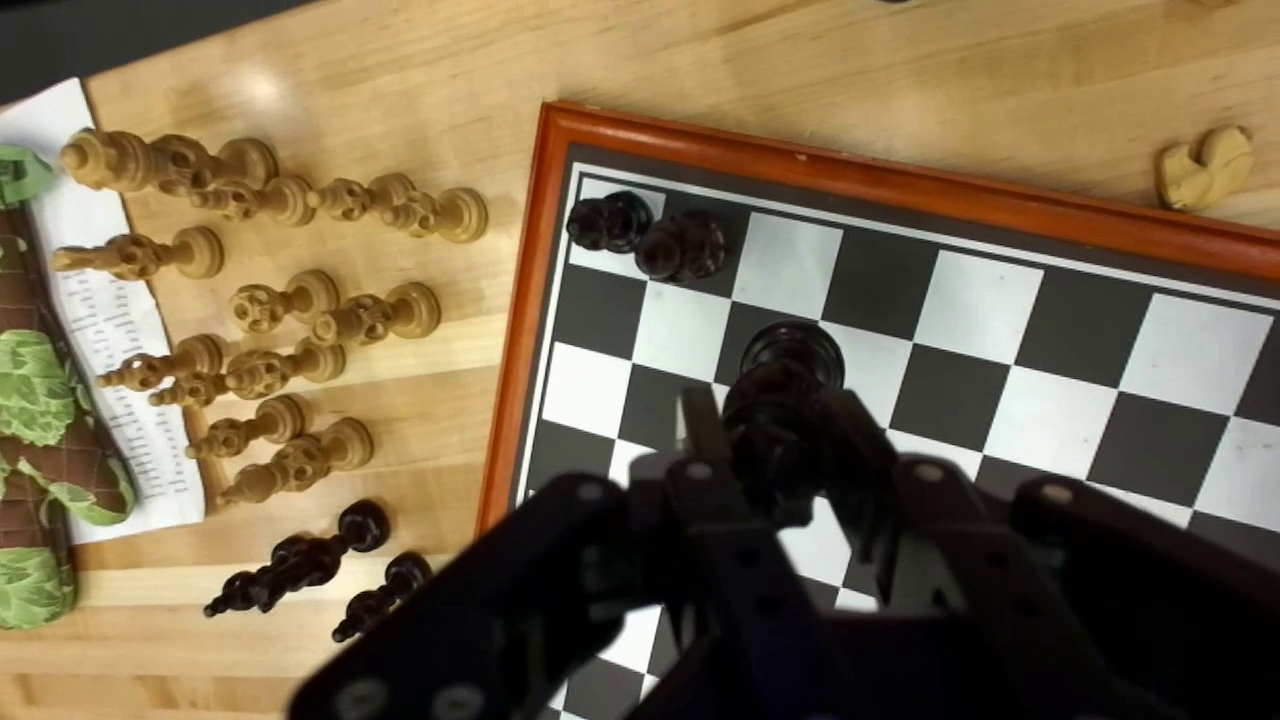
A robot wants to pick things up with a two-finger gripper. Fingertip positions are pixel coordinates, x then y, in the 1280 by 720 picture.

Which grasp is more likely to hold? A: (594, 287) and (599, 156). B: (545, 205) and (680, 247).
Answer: A

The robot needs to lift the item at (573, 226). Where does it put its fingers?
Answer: [[586, 292], [638, 154]]

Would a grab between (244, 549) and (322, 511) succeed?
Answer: No

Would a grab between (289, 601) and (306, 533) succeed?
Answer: Yes

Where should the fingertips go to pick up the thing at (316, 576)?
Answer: [[277, 538], [330, 597]]

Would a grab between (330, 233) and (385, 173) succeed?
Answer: Yes

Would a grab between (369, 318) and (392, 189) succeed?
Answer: No

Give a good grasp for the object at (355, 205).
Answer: [[359, 237], [360, 164]]

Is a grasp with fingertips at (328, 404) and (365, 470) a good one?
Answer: No

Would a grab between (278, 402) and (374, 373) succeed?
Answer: No

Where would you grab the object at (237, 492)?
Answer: [[284, 528], [290, 411]]

